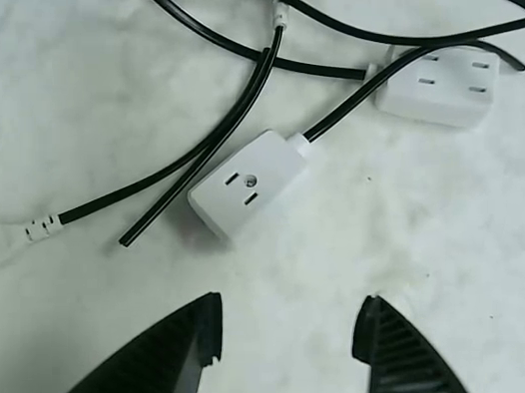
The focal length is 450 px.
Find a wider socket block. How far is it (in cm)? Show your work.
Position in the image: (443, 84)
Edges: (392, 75), (493, 91)
Span in the image = √((493 − 392)² + (91 − 75)²) = 102 px
Real span ≈ 4.3 cm
Distance = focal length × real span / span in the image = 450 × 4.3 / 102 = 19.0 cm
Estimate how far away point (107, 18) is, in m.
0.222
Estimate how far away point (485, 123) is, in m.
0.215
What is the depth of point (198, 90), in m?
0.216
